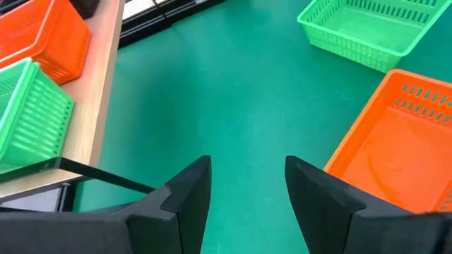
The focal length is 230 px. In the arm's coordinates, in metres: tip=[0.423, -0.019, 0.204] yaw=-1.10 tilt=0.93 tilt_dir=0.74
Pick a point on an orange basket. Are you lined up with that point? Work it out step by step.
Orange basket: pixel (391, 159)
Spot straight below the gripper: (294, 226)
Error right in the picture ≈ 0.124 m
Error up in the picture ≈ 0.067 m
Picture right, in the arm's axes = (cos(yaw), sin(yaw)) = (cos(-1.10), sin(-1.10)) = (0.454, -0.891)
Picture up, in the arm's axes = (-sin(yaw), cos(yaw)) = (0.891, 0.454)
Move = error right * picture right + error up * picture up = 0.124 * (0.454, -0.891) + 0.067 * (0.891, 0.454) = (0.116, -0.080) m
New position = tip + move = (0.423, -0.019) + (0.116, -0.080) = (0.539, -0.099) m
Length of the move = sqrt(0.116^2 + (-0.080)^2) = 0.141 m
Lined up (within 0.02 m)? 0.141 >= 0.02, so no
